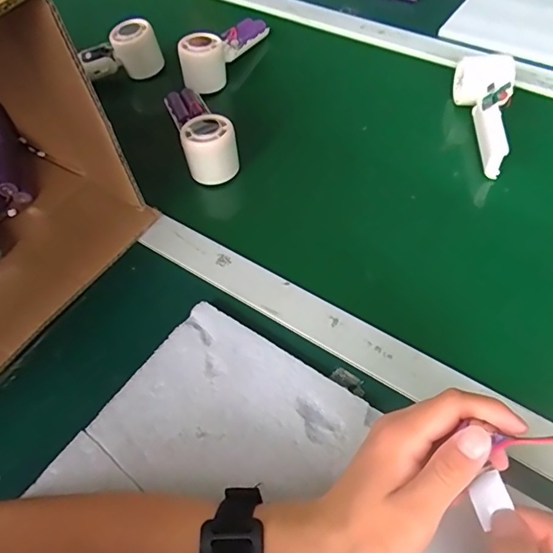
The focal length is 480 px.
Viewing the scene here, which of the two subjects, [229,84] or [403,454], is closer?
[403,454]

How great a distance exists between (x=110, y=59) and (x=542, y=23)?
59.6 cm

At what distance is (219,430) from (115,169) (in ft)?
1.03

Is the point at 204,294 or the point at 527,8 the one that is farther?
the point at 527,8

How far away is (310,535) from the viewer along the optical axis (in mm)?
265

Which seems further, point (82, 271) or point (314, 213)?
point (314, 213)

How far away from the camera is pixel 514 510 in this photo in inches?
10.42

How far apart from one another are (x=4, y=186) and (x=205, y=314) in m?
0.25

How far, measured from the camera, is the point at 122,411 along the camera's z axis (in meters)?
0.37

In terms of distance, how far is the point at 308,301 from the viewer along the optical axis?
43.1cm

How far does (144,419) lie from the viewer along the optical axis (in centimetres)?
36.9

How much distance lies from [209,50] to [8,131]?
0.25 m

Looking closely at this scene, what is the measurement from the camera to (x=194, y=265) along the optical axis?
1.503 ft

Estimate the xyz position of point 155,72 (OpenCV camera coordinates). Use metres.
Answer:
(-0.165, -0.279, 0.656)

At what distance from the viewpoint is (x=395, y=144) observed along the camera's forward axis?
0.71 meters

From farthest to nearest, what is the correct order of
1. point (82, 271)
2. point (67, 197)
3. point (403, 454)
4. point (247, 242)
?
point (247, 242), point (67, 197), point (82, 271), point (403, 454)

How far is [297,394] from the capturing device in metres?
0.37

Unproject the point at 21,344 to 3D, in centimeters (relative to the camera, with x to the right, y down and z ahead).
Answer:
(-21.9, 5.8, 41.2)

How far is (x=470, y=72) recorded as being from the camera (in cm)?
55.2

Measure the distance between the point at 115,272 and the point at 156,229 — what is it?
2.42 inches

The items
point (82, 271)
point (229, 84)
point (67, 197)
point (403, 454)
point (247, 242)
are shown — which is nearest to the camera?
point (403, 454)

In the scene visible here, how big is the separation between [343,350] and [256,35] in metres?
0.49

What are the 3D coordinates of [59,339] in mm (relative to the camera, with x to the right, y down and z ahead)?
(-191, 55, 421)
